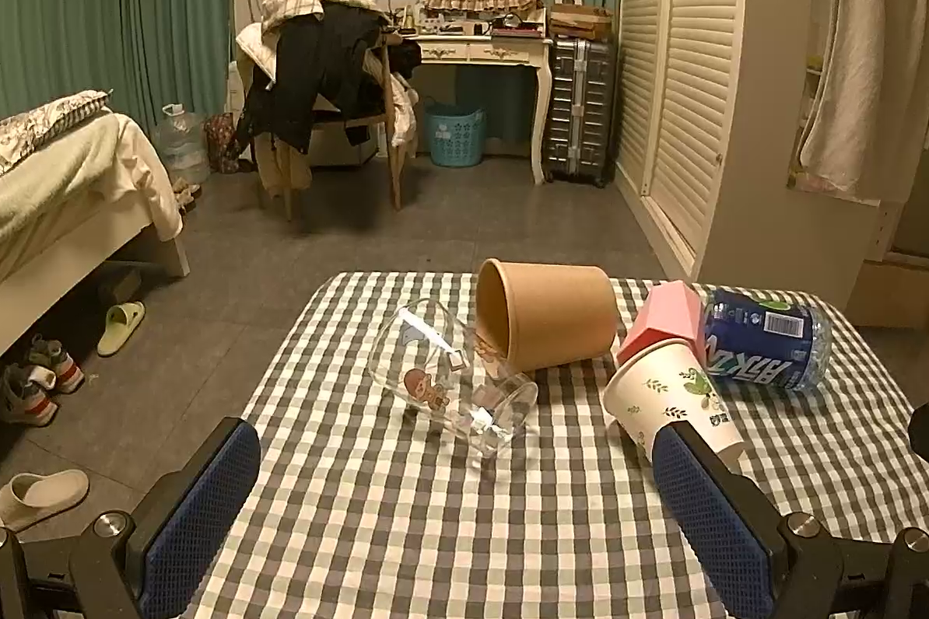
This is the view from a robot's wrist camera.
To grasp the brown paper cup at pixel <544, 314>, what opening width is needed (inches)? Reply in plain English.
From the image, the width of the brown paper cup at pixel <544, 314> is estimated at 2.9 in.

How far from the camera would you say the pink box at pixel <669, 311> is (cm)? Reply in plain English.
The distance between the lens and the pink box at pixel <669, 311> is 33.0 cm.

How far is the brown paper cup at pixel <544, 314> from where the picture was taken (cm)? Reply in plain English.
Measured from the camera, the brown paper cup at pixel <544, 314> is 31.8 cm away.

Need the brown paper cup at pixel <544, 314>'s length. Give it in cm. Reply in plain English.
The longest visible dimension of the brown paper cup at pixel <544, 314> is 11.1 cm.

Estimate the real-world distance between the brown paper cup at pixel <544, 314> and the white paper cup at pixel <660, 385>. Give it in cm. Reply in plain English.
Between the brown paper cup at pixel <544, 314> and the white paper cup at pixel <660, 385>, the distance is 9.3 cm.

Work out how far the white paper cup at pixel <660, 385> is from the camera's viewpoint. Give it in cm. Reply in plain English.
Relative to the camera, the white paper cup at pixel <660, 385> sits at a depth of 26.0 cm.

